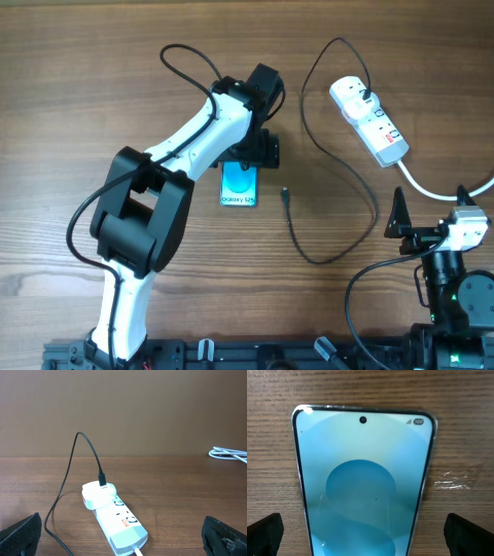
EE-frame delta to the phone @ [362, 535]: left 0.001 meters; down 0.021 meters; forward 0.009 meters
